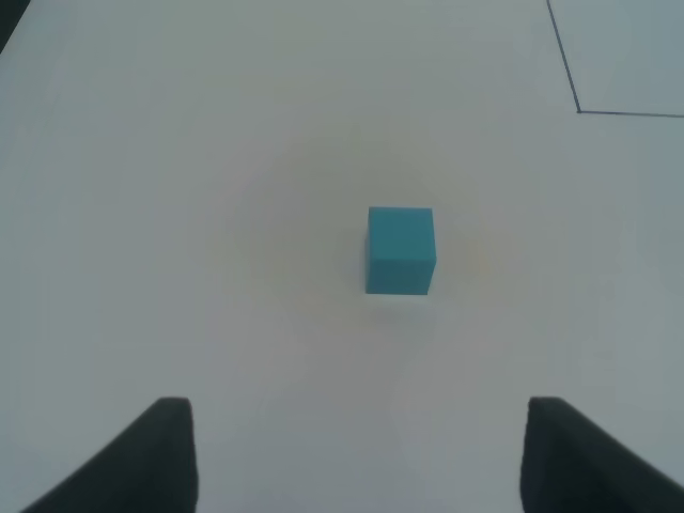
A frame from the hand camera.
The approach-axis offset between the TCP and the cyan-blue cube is 252 millimeters.
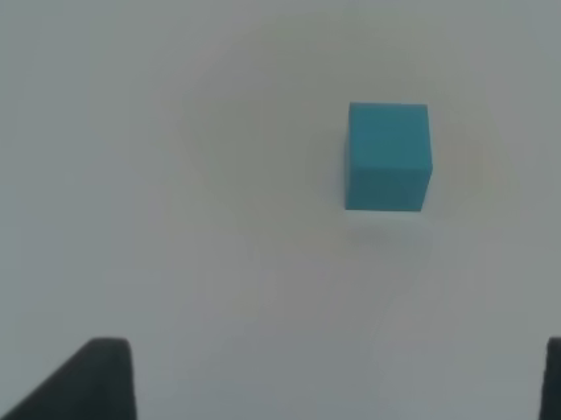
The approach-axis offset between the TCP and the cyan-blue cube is 252 millimeters.
